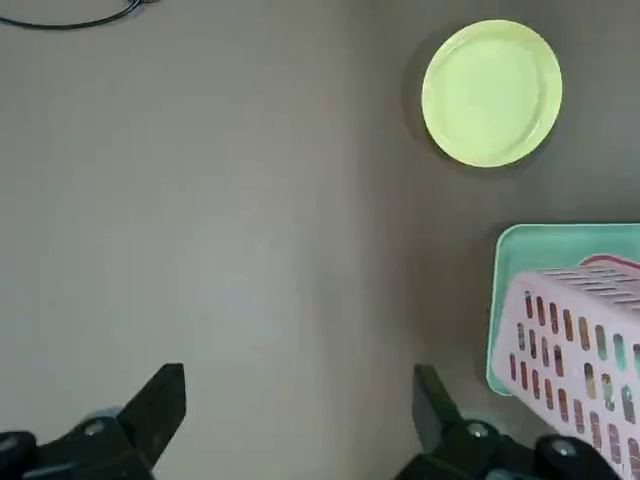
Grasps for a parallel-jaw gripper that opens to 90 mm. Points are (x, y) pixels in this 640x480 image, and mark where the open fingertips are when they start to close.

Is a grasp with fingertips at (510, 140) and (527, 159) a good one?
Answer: Yes

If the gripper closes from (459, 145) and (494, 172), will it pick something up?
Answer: No

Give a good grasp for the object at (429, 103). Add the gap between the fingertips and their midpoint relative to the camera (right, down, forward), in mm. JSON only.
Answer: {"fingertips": [[511, 69], [563, 44]], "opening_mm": 74, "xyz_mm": [287, -251, 513]}

